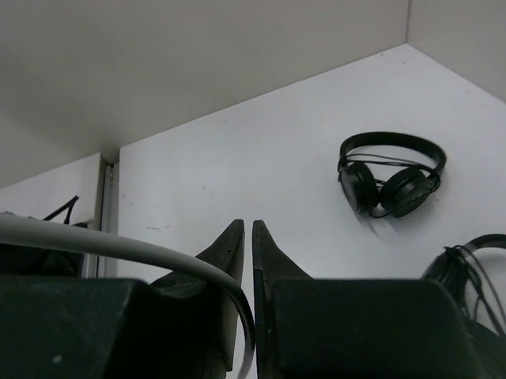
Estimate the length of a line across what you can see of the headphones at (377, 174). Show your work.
Physical span: about 12.9 cm
Opposite edges: (339, 174), (440, 174)
Apparent span = 440 - 339 = 101 px
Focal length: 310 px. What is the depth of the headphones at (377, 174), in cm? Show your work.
Distance from the camera = focal length * physical span / apparent span = 310 * 12.9 / 101 = 39.6 cm
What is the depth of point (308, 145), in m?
0.559
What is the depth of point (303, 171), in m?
0.520
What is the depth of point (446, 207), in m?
0.421
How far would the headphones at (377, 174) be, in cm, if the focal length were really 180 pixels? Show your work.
Distance from the camera = focal length * physical span / apparent span = 180 * 12.9 / 101 = 23.0 cm
